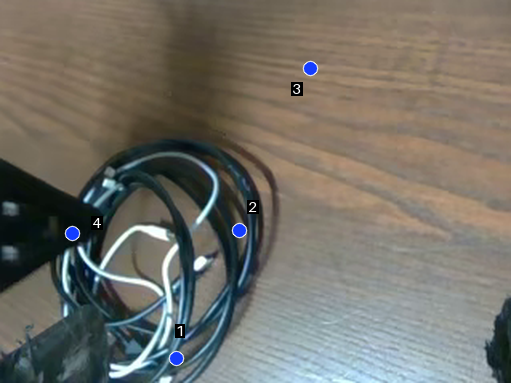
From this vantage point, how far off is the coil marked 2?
about 341 mm
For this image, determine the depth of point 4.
about 306 mm
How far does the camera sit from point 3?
about 337 mm
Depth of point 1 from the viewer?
about 344 mm
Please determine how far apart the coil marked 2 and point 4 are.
about 101 mm
